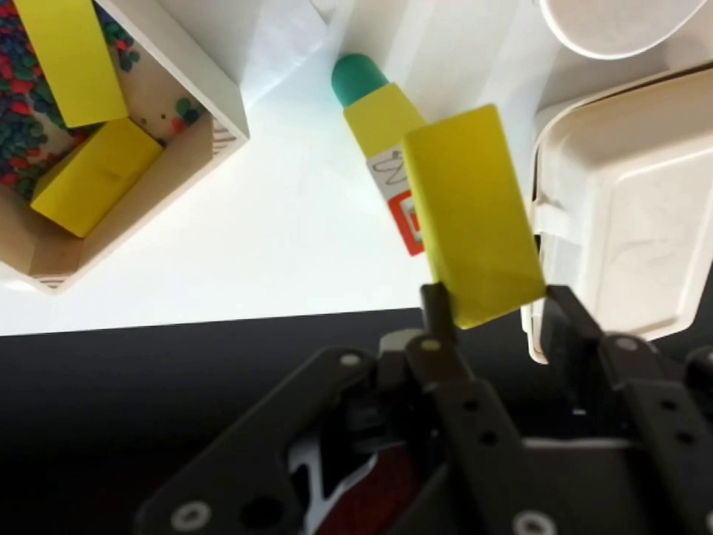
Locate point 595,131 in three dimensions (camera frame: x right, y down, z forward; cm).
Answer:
(14.5, -8.3, 32.2)

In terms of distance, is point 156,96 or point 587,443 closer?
point 587,443

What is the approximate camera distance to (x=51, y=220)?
32.5 centimetres

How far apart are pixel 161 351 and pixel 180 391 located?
8.2 cm

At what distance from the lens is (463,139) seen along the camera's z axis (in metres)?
0.157

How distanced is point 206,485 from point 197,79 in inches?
8.37

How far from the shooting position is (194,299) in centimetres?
39.6

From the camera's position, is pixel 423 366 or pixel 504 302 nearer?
pixel 423 366

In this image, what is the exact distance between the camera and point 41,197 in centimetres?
29.9

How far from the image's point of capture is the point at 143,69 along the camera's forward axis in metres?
0.296

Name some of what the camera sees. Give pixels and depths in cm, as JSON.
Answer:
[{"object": "tower", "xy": [381, 122], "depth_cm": 24.3}, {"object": "yellow block", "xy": [475, 215], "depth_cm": 15.8}, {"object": "box", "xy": [186, 63], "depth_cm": 25.3}]

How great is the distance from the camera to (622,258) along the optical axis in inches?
14.59

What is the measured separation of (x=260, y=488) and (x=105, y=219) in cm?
27.0

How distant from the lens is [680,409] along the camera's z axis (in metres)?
0.093

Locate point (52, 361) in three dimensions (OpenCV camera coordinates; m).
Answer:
(-0.357, 0.111, 0.669)

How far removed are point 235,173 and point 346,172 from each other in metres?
0.070

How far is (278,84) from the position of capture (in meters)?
0.316

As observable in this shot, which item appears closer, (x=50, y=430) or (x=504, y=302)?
(x=504, y=302)
